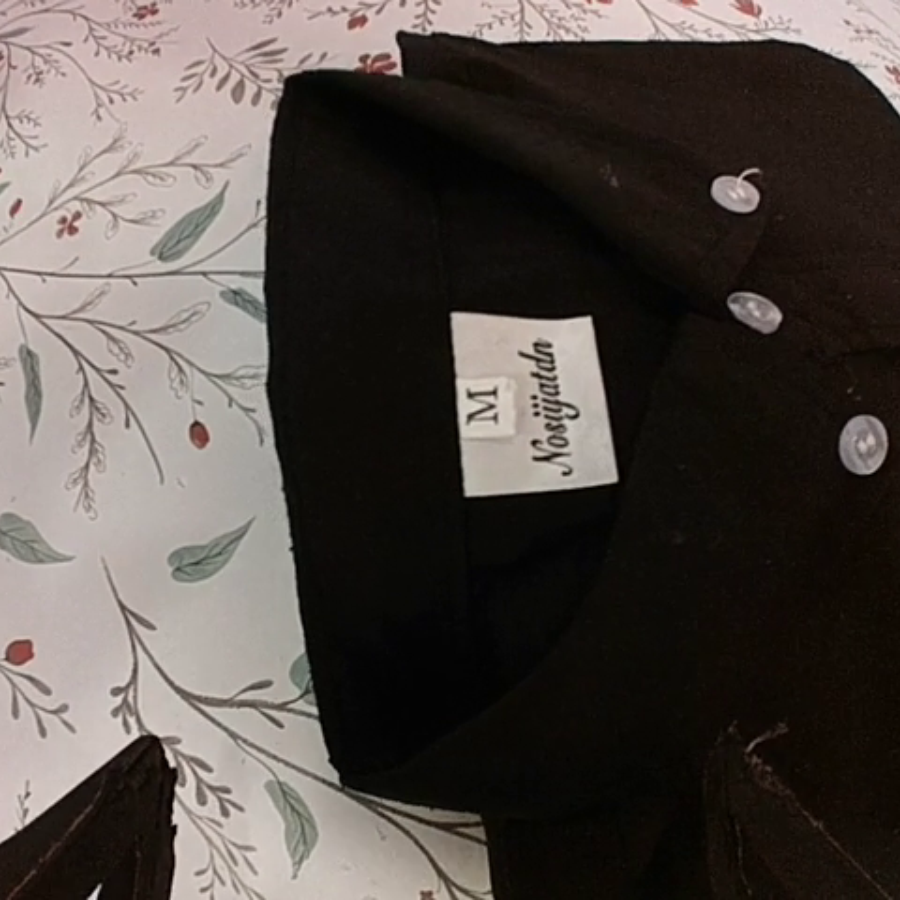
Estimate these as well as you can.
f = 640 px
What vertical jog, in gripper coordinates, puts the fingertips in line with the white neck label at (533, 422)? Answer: It's 0.045 meters up in the gripper's frame.
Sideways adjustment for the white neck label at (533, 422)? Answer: That's 0.016 meters to the right.
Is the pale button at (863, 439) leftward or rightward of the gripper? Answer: Easy: right.
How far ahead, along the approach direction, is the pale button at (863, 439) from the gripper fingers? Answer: 0.031 meters in the pointing direction.
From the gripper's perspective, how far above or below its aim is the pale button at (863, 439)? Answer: 0.044 meters up in the tool frame.
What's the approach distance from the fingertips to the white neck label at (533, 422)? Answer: 0.036 meters or so.
